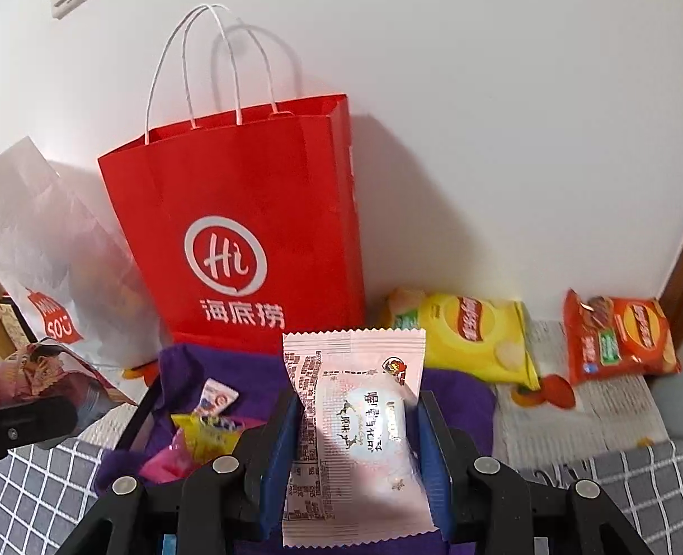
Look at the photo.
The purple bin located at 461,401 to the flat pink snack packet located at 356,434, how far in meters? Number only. 0.232
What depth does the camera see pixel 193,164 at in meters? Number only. 0.244
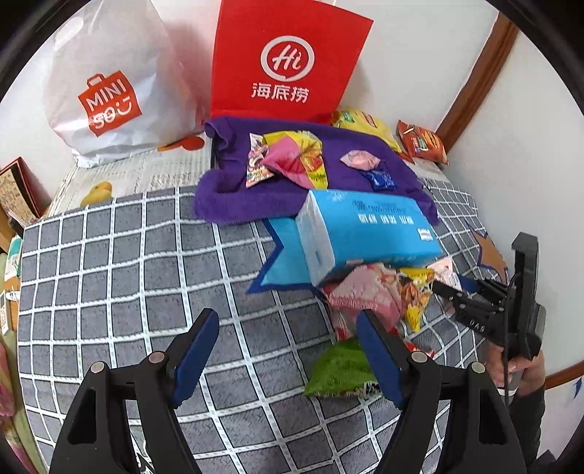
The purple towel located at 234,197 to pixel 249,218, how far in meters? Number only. 0.030
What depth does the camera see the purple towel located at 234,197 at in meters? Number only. 0.217
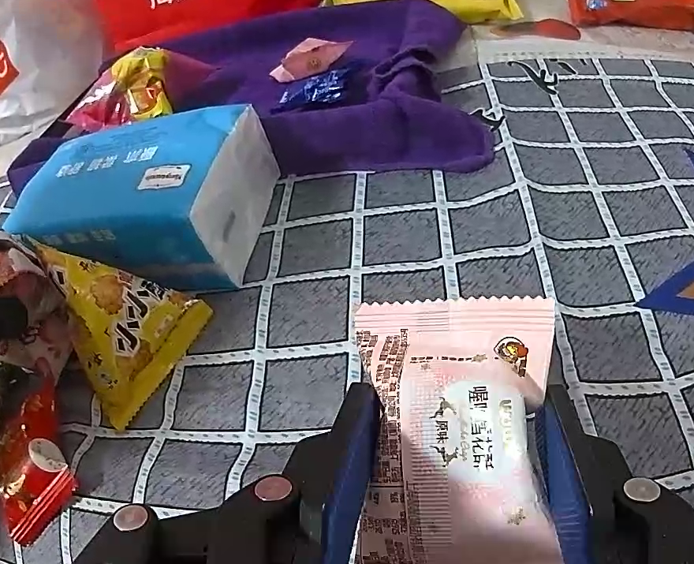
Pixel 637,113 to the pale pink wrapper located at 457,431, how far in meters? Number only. 0.263
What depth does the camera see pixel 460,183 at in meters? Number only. 0.248
